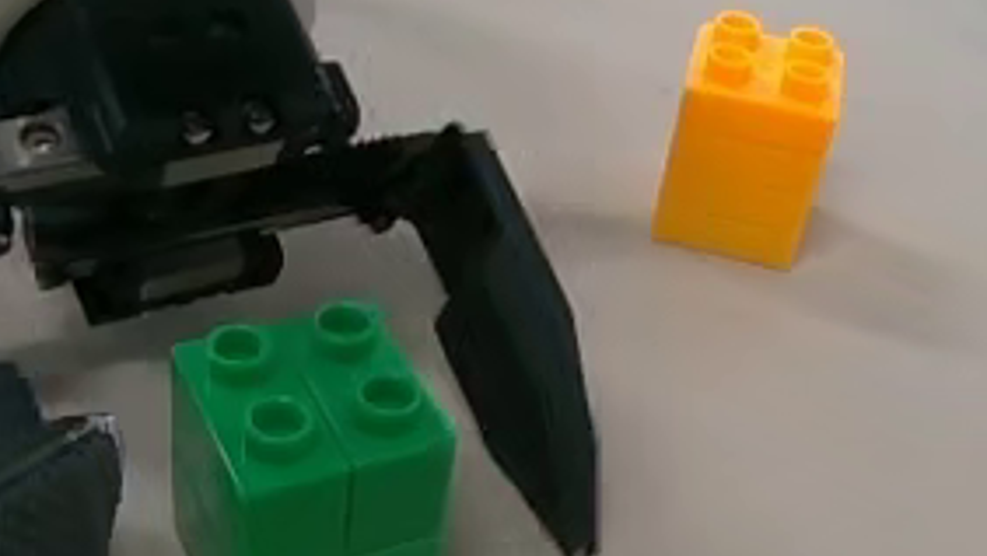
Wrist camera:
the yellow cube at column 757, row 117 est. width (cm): 2.8
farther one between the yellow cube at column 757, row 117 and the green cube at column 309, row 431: yellow cube
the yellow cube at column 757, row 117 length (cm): 4.5
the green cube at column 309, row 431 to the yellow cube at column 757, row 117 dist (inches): 5.0
